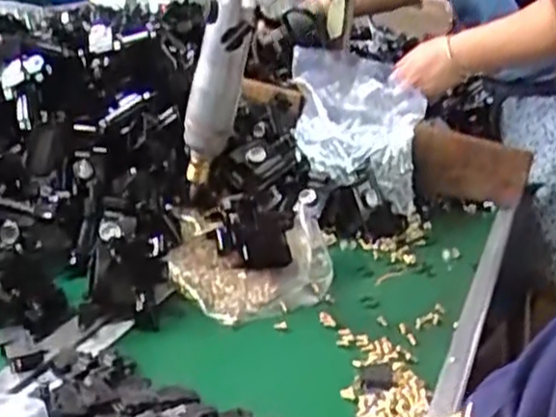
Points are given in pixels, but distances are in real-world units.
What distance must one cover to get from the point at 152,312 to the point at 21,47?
33.8cm

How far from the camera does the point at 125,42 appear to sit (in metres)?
0.814

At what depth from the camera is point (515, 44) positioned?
1.053 meters

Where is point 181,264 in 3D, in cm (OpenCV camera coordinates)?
(-9.0, 5.2, 71.8)

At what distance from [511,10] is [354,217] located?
40.8 centimetres

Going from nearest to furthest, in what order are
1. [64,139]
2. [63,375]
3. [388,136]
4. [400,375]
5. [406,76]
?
[63,375] < [400,375] < [64,139] < [388,136] < [406,76]

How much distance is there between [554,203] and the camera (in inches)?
43.31

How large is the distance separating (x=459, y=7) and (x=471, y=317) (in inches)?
22.19

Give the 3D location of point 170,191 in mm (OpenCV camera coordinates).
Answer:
(-107, -17, 765)

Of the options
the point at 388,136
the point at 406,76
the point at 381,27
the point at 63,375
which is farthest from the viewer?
the point at 381,27

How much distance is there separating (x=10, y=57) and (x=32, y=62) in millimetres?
35

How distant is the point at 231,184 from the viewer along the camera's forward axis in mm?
844

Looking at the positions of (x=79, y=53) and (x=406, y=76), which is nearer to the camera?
(x=79, y=53)

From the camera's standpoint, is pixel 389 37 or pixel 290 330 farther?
pixel 389 37

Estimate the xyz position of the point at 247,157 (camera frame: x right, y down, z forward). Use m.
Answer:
(-0.035, -0.057, 0.865)

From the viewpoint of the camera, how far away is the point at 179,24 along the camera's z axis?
1.303 metres

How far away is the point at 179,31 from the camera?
129.0 cm

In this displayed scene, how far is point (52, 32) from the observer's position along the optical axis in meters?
0.873

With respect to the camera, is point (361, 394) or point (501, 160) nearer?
point (361, 394)

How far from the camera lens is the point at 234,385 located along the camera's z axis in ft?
2.161

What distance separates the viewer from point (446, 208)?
3.267 feet

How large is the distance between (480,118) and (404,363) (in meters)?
0.646

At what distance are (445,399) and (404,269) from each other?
0.232m
